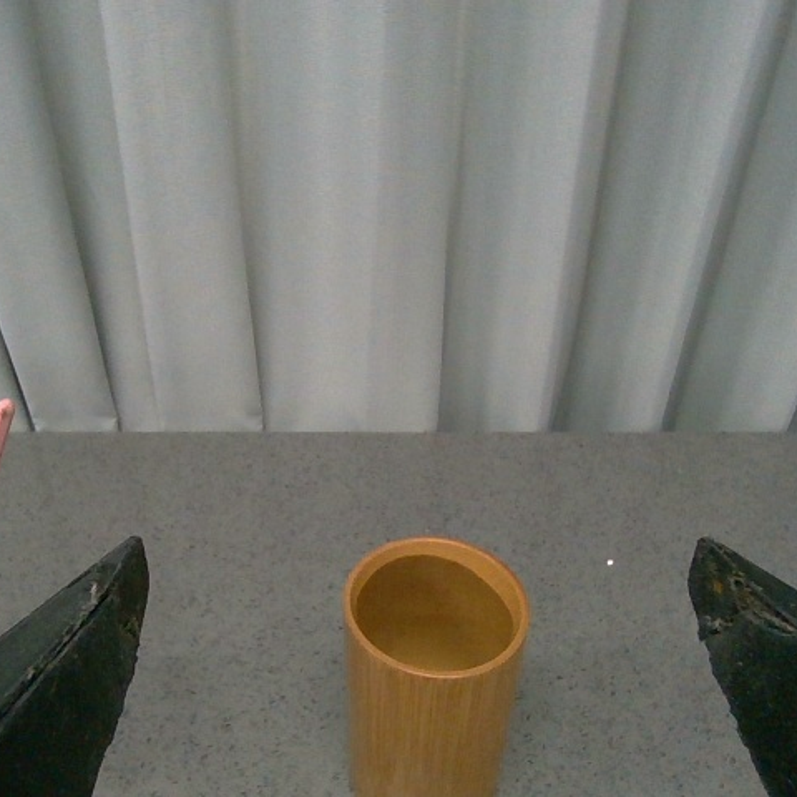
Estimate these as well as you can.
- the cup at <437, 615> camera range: 14 in
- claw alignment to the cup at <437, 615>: 1 in to the right and 8 in down
